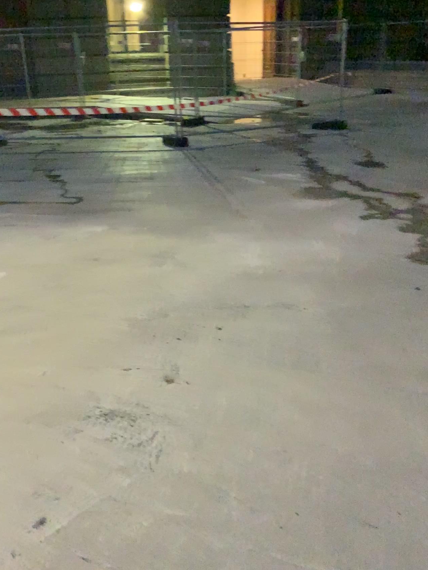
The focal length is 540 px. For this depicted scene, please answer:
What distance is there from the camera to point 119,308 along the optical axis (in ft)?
11.0

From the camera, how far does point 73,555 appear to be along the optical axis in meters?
1.66

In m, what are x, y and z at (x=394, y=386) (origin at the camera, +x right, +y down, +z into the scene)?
(0.85, 0.48, 2.53)

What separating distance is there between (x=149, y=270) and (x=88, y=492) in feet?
7.30

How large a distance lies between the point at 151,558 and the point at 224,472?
1.47 ft

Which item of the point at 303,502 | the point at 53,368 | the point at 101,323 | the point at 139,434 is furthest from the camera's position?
the point at 101,323

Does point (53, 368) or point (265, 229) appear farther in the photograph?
point (265, 229)

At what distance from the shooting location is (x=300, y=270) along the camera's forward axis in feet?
12.8

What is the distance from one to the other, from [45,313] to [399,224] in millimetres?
3189

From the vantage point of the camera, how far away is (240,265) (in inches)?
158

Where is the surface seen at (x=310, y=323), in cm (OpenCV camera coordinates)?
(56, 22, 314)

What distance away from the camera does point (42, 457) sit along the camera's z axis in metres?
2.08

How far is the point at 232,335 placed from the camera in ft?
9.84

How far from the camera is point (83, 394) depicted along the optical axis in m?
2.48

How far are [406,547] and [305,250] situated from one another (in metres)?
2.84

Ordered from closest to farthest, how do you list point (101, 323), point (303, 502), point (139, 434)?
point (303, 502) → point (139, 434) → point (101, 323)

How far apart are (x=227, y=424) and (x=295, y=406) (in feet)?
1.08

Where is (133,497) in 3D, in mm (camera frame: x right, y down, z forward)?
(-282, 749, 1887)

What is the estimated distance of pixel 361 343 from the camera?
291cm

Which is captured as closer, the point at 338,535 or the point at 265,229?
the point at 338,535

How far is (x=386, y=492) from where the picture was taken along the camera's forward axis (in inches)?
75.2

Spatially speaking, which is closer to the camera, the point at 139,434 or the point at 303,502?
the point at 303,502

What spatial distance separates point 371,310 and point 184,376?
4.33ft
